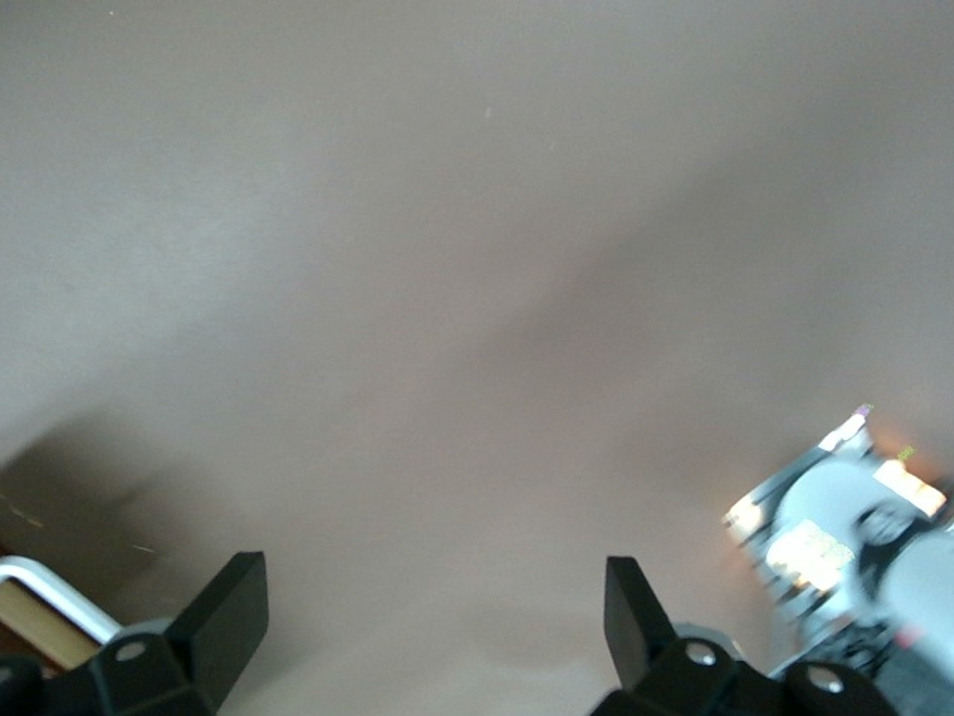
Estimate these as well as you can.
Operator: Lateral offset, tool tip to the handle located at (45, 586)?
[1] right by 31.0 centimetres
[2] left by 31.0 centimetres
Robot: [2]
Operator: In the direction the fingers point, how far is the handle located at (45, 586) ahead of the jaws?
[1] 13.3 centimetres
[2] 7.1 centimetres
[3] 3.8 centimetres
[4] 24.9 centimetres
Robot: [4]
